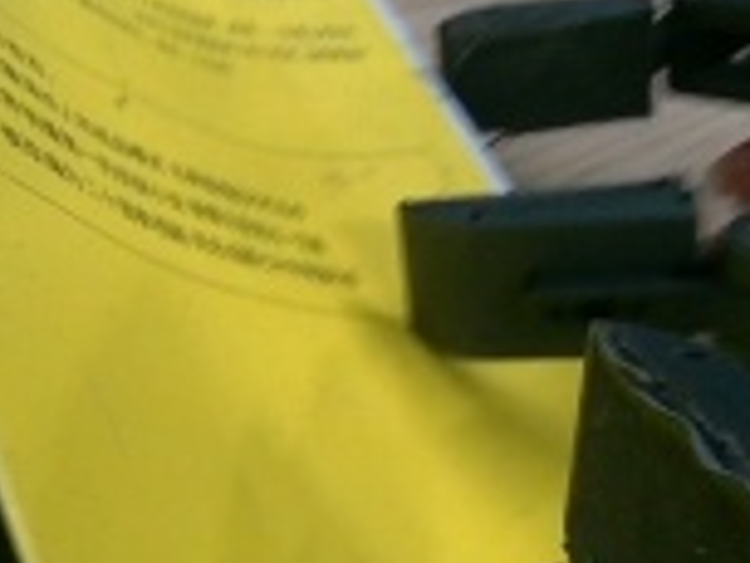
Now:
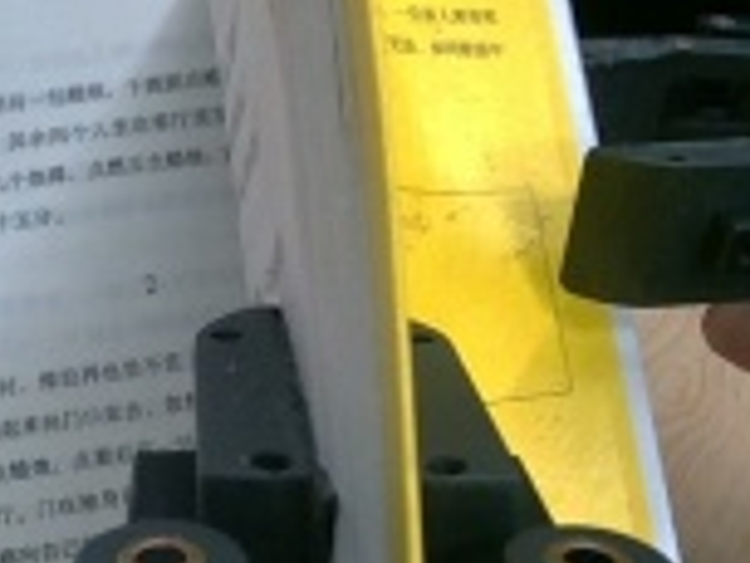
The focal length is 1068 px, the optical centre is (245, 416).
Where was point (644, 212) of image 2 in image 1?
moved
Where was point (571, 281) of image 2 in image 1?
moved
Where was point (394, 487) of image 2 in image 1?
moved
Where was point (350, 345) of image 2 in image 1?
moved
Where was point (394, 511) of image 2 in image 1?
moved
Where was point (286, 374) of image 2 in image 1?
on the gripper
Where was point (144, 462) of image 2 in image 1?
on the gripper
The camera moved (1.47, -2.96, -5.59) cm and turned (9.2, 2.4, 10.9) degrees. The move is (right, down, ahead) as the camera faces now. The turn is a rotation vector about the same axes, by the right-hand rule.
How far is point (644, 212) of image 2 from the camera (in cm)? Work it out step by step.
Match in image 1: it moved, so can't triangulate
Depth by eye ≈ 15.7 cm
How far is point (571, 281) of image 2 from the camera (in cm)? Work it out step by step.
Match in image 1: it moved, so can't triangulate
Depth by eye ≈ 16.9 cm
